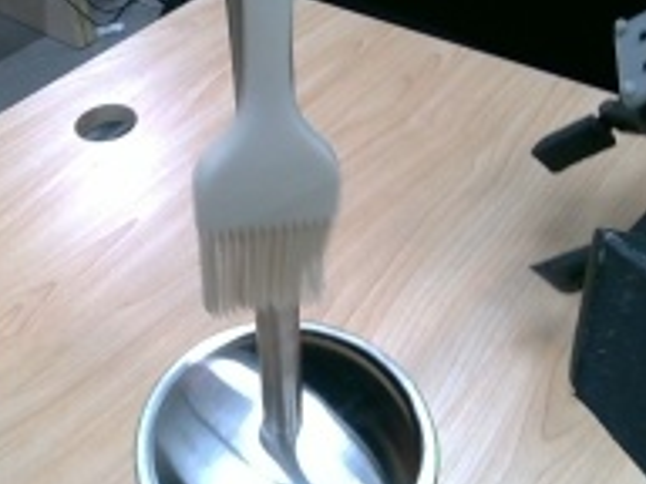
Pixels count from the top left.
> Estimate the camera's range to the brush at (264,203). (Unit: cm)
about 14.8cm
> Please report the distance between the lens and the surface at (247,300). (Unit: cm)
about 16.3cm
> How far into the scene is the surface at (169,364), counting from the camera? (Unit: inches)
about 15.7in
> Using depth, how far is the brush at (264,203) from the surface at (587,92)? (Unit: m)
about 0.491m
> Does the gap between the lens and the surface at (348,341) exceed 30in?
no
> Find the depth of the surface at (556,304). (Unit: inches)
about 17.2in
